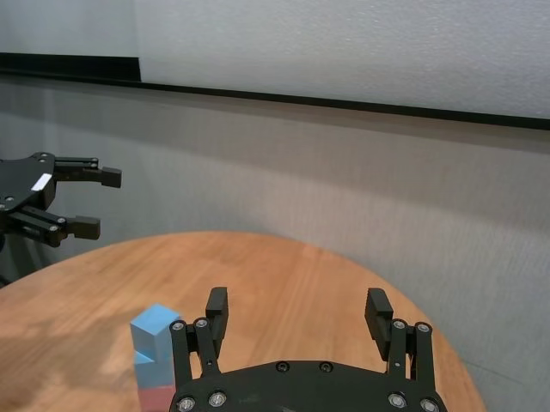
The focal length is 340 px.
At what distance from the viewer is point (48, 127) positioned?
951 millimetres

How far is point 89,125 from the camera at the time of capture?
33.09 inches

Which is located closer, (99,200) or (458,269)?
(458,269)

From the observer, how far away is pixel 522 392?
0.48 meters

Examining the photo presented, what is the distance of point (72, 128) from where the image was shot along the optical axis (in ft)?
2.90

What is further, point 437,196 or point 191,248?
point 191,248

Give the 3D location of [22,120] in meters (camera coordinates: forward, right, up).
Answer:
(1.024, -0.770, 0.267)

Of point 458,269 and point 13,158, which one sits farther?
point 13,158

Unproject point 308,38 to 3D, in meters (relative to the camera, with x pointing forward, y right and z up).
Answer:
(0.463, 0.045, 0.233)

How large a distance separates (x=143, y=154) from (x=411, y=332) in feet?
2.41

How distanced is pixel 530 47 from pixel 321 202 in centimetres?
32.3

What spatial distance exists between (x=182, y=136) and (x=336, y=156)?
0.33 metres

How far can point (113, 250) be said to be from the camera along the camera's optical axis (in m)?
0.56

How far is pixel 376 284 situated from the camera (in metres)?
0.49

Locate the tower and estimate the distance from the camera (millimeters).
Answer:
(153, 339), 274 millimeters

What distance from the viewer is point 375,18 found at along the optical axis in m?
0.41

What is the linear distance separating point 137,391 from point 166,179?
501 millimetres

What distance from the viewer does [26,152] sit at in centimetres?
108.3
